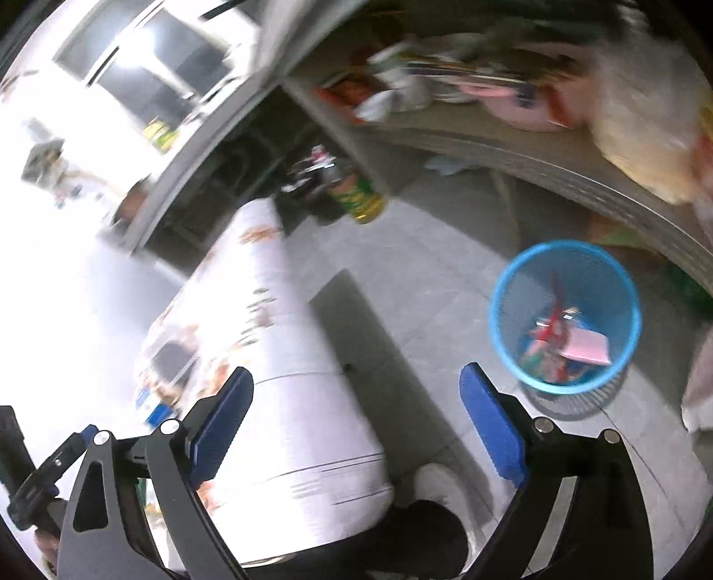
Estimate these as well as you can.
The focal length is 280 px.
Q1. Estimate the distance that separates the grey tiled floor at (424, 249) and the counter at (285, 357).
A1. 712 millimetres.

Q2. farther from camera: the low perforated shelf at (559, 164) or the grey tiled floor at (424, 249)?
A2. The grey tiled floor.

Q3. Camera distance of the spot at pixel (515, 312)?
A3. 446 millimetres.

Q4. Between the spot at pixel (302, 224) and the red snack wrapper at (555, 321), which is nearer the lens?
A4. The red snack wrapper at (555, 321).

